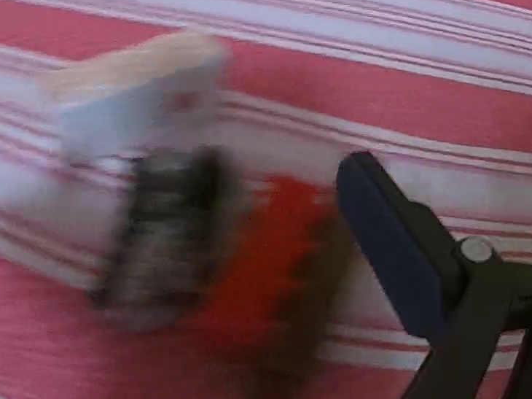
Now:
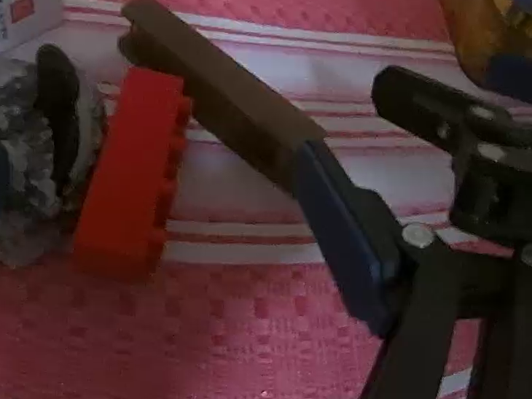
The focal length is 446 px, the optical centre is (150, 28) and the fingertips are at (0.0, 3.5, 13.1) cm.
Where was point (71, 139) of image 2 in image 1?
[214, 228]
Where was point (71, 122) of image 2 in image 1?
[217, 213]
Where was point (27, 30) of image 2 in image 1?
[185, 119]
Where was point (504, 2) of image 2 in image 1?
out of view
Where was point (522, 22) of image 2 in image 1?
out of view
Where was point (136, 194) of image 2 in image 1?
[264, 282]
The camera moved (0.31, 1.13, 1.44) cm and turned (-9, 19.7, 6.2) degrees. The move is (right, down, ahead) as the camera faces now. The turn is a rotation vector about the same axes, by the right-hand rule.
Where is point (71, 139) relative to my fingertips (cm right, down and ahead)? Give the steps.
In image 1: (214, 228)
Lens distortion: too large to triangulate
Depth: about 12.0 cm
Right of the camera = (x - centre x) * depth / focal length = (71 - 150) * 12.0 / 446 = -2.1 cm
Down from the camera = (y - centre y) * depth / focal length = (139 - 28) * 12.0 / 446 = 3.0 cm
Offset = (right, down, depth) - fingertips = (-2.1, 3.0, 12.0) - (0.0, 3.5, 13.1) = (-2.1, -0.5, -1.1) cm
Is that point where the fingertips would close? maybe
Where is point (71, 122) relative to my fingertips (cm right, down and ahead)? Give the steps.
In image 1: (217, 213)
Lens distortion: too large to triangulate
Depth: about 12.1 cm
Right of the camera = (x - centre x) * depth / focal length = (71 - 150) * 12.1 / 446 = -2.1 cm
Down from the camera = (y - centre y) * depth / focal length = (122 - 28) * 12.1 / 446 = 2.6 cm
Offset = (right, down, depth) - fingertips = (-2.1, 2.6, 12.1) - (0.0, 3.5, 13.1) = (-2.1, -0.9, -1.0) cm
Is that point where the fingertips would close? maybe
